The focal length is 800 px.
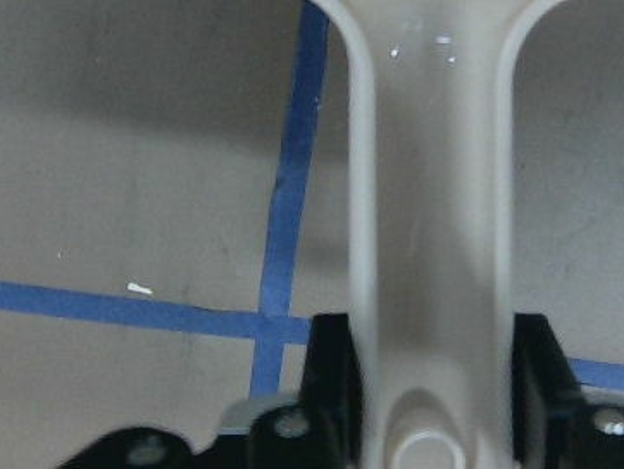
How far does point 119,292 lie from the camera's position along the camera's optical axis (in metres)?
0.267

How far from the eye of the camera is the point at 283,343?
0.894 ft

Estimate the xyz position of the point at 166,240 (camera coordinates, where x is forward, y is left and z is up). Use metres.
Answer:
(0.263, 0.047, -0.002)

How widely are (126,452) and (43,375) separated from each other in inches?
7.11

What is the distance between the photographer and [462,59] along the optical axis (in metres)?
0.148

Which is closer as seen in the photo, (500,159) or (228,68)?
(500,159)

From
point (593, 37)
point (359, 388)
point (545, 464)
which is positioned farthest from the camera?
point (593, 37)

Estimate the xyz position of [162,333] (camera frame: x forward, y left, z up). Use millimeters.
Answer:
(270, 49, -33)

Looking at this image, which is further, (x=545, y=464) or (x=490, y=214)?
(x=490, y=214)

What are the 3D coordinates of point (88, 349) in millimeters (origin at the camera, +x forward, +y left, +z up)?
(270, 73, -37)

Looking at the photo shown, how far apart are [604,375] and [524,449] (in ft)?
0.521

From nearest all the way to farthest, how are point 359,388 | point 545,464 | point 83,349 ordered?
1. point 545,464
2. point 359,388
3. point 83,349

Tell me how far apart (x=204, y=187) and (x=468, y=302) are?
13.2cm

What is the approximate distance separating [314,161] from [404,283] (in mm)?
113

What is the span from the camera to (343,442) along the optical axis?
11.8cm

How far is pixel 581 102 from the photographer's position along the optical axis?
0.835 feet

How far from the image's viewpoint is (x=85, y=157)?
0.842ft

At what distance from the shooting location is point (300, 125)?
0.255 m

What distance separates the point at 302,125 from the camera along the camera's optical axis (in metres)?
0.255

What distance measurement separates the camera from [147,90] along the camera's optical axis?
0.252 meters

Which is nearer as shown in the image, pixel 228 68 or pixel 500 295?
pixel 500 295

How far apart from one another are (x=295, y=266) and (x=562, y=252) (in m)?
0.090

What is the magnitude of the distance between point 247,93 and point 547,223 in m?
0.108
